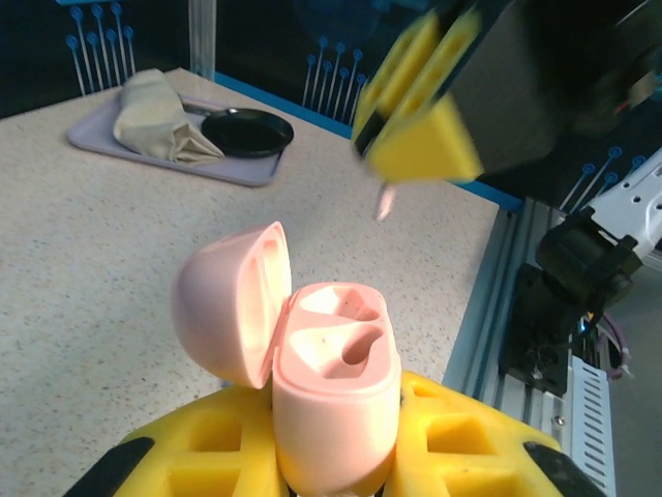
the pinkish-beige charging case @ (333, 405)-to-surface at (46, 142) depth gap = 51 centimetres
the surface at (226, 434)-to-surface at (184, 362) depth gap = 29 centimetres
the surface at (296, 319)-to-surface at (117, 376) depth gap = 27 centimetres
the surface at (168, 228)-to-surface at (273, 106) depth gap = 35 centimetres
the surface at (296, 319) ↔ the surface at (117, 376) distance = 34 centimetres
Distance (the pinkish-beige charging case @ (333, 405), the surface at (184, 362)) = 34 centimetres
